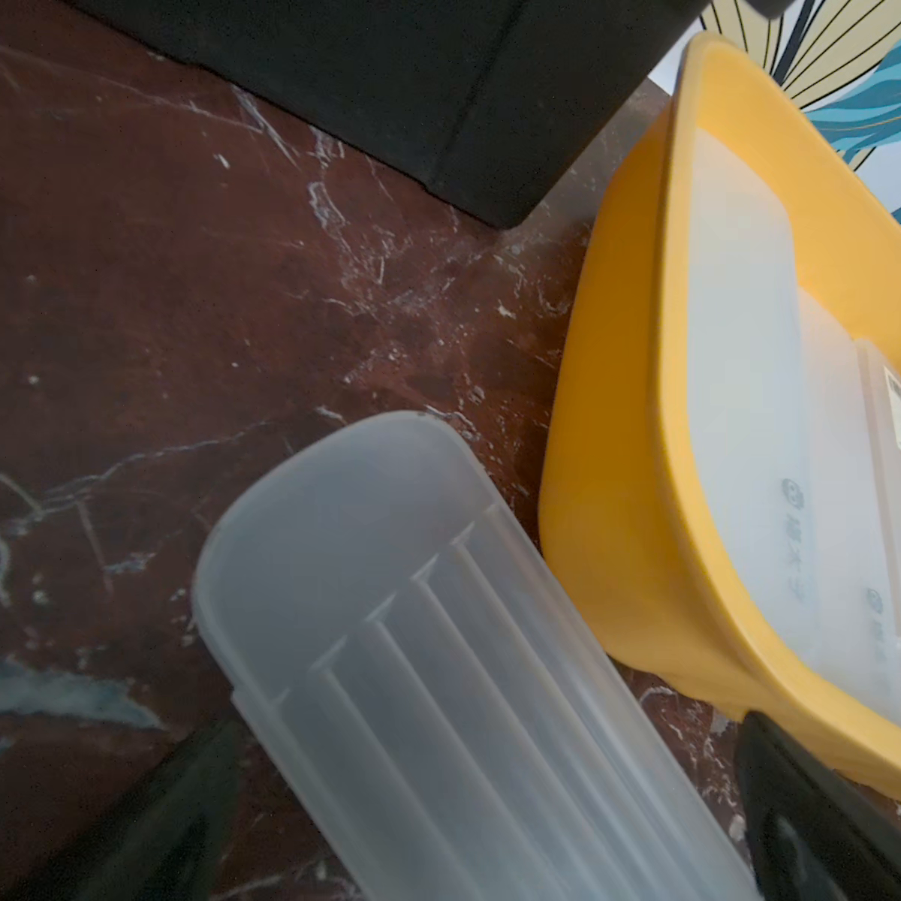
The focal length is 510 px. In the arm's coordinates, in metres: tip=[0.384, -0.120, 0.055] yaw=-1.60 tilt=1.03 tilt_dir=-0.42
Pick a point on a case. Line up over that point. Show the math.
Case: pixel (435, 648)
Spot straight below the gripper: (405, 727)
Offset right in the picture ≈ 0.008 m
Offset up in the picture ≈ 0.017 m
Picture right, in the arm's axes = (cos(yaw), sin(yaw)) = (cos(-1.60), sin(-1.60)) = (-0.029, -1.000)
Picture up, in the arm's axes = (-sin(yaw), cos(yaw)) = (1.000, -0.029)
Move = offset right · picture right + offset up · picture up = 0.008 · (-0.029, -1.000) + 0.017 · (1.000, -0.029) = (0.017, -0.008) m
New position = tip + move = (0.384, -0.120) + (0.017, -0.008) = (0.401, -0.128) m
Length of the move = √(0.017² + (-0.008)²) = 0.019 m
Lined up to begin with (within 0.02 m)? 0.019 < 0.02, so yes
